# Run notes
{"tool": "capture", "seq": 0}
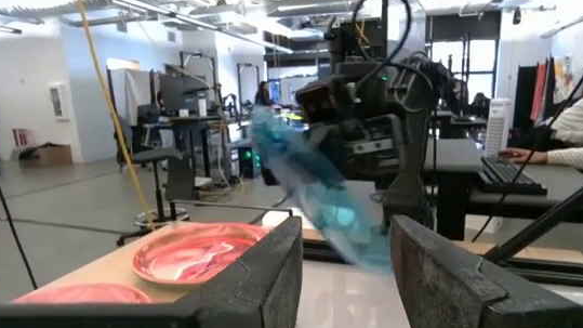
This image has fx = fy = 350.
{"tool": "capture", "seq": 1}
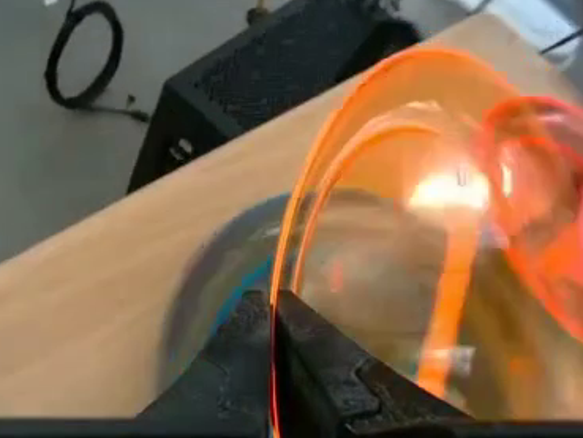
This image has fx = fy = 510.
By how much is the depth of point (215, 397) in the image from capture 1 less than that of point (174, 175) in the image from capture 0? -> 3.85m
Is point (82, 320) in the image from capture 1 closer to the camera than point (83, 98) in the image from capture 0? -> yes
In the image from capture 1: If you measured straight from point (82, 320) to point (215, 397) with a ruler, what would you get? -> 0.13m
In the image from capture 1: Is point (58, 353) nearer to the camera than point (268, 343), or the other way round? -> point (268, 343)
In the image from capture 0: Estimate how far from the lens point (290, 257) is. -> 0.08m
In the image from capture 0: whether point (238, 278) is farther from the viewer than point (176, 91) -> no
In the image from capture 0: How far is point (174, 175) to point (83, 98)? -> 3.06m
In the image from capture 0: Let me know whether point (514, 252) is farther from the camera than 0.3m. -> yes
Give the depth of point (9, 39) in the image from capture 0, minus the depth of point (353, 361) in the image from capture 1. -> 5.69m
